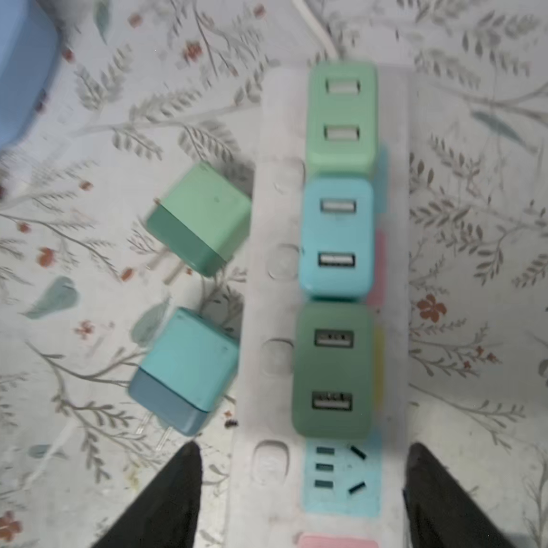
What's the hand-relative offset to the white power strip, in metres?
0.014 to the left, 0.060 down and 0.018 forward
